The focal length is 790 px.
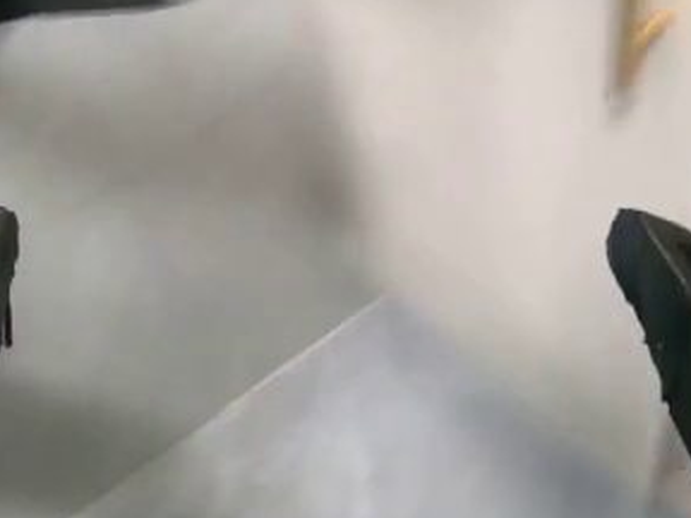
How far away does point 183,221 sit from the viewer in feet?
2.586

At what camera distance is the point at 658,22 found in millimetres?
341

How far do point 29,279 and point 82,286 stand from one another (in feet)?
0.188

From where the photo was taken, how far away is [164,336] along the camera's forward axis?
871 mm

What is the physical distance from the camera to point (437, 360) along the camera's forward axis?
0.986 m

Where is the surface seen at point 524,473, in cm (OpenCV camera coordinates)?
(19.2, 23.5, 87.9)

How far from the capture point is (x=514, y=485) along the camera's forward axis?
872 millimetres

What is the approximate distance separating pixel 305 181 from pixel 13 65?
0.317 meters

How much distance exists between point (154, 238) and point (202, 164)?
0.105 m

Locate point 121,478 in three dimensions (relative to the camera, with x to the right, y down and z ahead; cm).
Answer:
(-28.7, 27.9, 96.8)

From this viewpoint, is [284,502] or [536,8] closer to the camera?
[536,8]

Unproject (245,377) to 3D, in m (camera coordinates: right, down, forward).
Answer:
(-0.129, 0.151, 0.985)

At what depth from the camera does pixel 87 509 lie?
38.40 inches

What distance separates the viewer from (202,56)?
2.113 feet

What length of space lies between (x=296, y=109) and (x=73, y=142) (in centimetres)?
20.8

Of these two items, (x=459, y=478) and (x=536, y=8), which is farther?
(x=459, y=478)

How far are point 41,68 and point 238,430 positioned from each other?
55.5 cm

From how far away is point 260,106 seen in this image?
70.8 cm

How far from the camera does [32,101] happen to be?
61.0 centimetres

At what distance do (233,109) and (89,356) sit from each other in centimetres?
32.8
